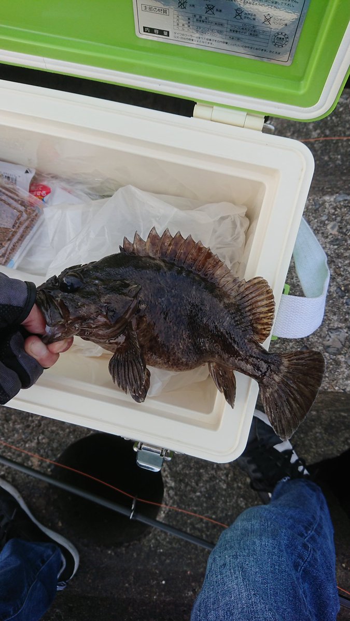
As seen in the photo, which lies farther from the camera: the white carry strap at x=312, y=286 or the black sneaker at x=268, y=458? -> the black sneaker
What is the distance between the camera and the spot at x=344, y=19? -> 30 cm
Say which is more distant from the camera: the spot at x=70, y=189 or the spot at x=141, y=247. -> the spot at x=70, y=189
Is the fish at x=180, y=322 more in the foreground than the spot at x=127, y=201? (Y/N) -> Y
